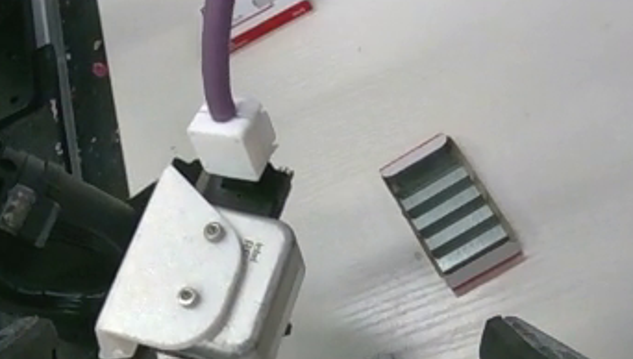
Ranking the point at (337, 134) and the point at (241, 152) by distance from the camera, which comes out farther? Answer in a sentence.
The point at (337, 134) is further.

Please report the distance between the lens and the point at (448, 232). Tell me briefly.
40.1 cm, roughly.

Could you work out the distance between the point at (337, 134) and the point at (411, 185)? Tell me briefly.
Around 5.7 cm.

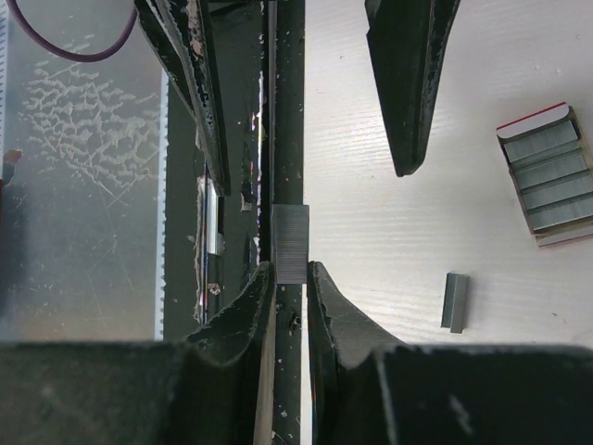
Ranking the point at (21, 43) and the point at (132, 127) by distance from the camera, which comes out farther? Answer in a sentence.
The point at (21, 43) is further.

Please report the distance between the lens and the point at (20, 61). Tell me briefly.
56.5 cm, roughly.

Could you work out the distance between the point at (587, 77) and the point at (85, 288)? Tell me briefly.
Around 50.2 cm.

